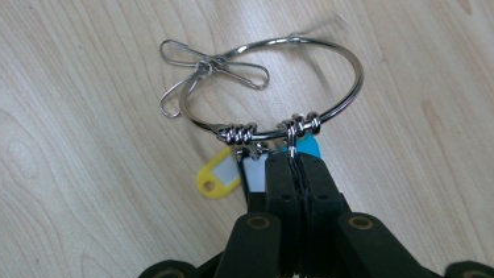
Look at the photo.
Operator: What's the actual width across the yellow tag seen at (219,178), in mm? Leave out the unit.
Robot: 26
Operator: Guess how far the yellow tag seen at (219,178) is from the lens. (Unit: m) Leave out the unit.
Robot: 0.167
